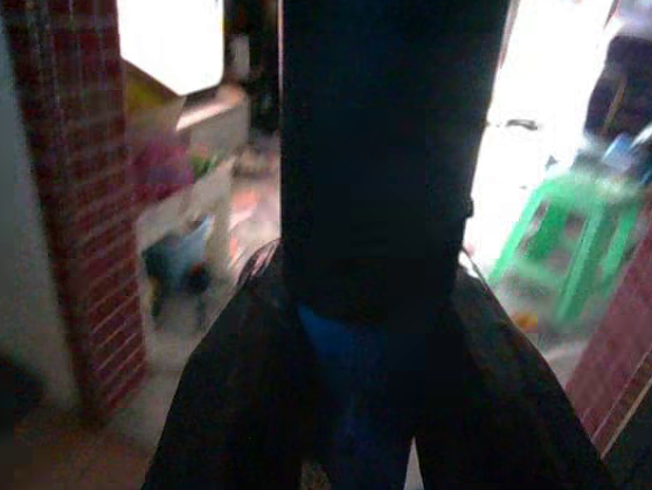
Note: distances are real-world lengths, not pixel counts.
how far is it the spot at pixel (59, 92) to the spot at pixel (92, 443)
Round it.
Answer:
0.68 metres.
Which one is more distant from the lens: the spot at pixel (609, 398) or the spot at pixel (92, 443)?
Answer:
The spot at pixel (92, 443).
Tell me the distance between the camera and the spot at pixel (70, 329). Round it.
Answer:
0.87 metres.
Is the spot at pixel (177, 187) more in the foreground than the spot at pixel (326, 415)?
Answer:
No.
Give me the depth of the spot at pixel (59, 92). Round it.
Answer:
0.67 metres.
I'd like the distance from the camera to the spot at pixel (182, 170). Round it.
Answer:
1.11 metres.
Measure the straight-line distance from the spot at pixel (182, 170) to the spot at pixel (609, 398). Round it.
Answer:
0.94 metres.
